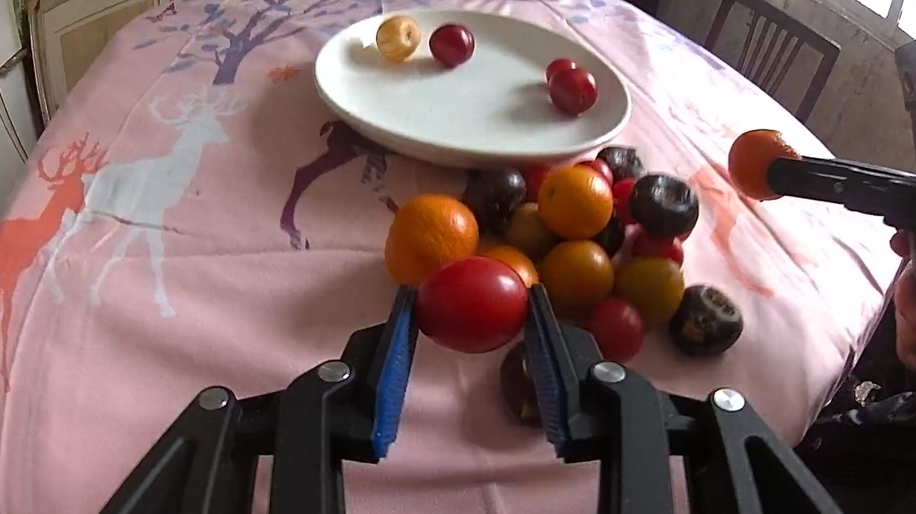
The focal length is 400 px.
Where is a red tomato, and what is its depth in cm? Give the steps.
Position in the image: (473, 314)
Edges: (416, 305), (527, 305)
Apparent size = 527 - 416 = 111 px
Actual size: about 3.1 cm
Distance = focal length * actual size / apparent size = 400 * 3.1 / 111 = 11.2 cm
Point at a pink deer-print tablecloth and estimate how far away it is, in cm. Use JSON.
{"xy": [148, 225], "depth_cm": 19.5}
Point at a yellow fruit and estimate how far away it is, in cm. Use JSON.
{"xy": [399, 39], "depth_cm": 33.5}
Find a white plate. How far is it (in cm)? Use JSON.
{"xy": [410, 108], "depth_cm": 30.2}
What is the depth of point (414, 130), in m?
0.281
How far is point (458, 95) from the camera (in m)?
0.326
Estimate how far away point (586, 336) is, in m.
0.093
